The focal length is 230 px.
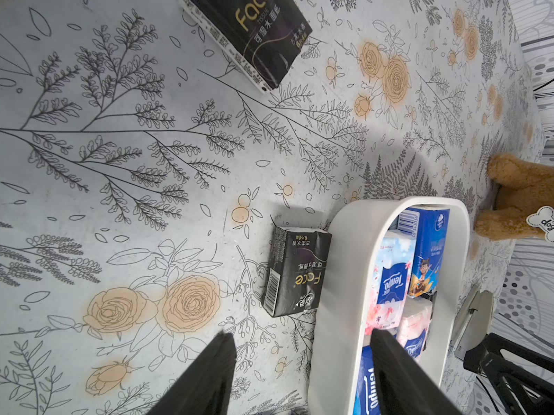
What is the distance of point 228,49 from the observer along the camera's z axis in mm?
143

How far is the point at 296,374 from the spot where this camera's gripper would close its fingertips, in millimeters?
169

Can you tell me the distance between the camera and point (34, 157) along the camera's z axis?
120 mm

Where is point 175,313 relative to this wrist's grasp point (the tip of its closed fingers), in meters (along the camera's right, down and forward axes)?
(-0.076, 0.015, 0.068)

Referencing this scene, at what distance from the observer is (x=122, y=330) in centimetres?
15.0

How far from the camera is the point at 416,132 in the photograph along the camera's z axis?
0.865 feet

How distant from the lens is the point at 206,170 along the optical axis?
0.516ft

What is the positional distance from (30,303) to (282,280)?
0.440 ft

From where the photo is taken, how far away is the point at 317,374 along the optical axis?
22.1 cm

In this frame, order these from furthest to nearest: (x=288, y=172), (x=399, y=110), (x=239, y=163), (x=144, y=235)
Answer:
(x=399, y=110) > (x=288, y=172) > (x=239, y=163) > (x=144, y=235)

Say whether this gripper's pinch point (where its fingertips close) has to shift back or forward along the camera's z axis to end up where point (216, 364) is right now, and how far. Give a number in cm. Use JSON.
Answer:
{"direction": "back", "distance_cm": 1.7}

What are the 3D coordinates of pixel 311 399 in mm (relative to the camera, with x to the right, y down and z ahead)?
(36, 182, 232)

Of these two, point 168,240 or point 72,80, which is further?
point 168,240

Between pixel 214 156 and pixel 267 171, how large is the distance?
0.131 ft

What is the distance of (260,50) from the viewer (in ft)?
0.45

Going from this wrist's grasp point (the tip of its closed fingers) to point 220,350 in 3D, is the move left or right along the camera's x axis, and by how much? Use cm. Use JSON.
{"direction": "left", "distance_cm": 2.8}

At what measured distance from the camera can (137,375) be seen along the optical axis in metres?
0.16

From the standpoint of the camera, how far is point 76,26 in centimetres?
11.9

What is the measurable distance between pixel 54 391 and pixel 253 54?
0.21m

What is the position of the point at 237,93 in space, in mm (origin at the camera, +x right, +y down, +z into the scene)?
(-25, -71, 159)

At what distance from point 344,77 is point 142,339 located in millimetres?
237

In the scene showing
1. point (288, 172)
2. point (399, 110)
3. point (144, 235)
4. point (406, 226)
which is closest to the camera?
point (144, 235)

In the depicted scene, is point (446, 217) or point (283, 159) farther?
point (446, 217)

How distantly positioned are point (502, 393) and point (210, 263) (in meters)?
0.32

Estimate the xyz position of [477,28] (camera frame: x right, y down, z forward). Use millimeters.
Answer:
(275, -230, 295)

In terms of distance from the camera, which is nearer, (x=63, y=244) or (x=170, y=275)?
(x=63, y=244)

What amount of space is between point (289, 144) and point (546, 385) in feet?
1.09
